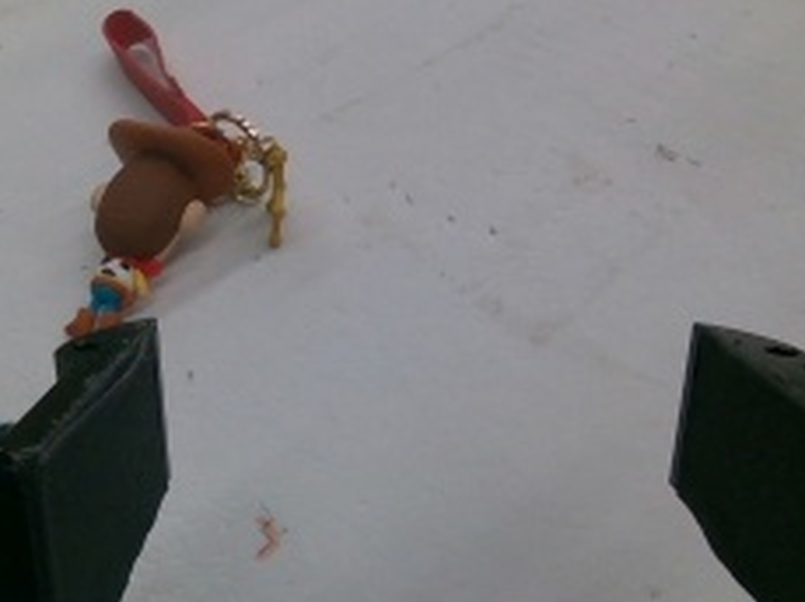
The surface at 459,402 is 0.0 cm above the work surface.
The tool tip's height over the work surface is 7.4 cm.
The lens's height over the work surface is 16.6 cm.
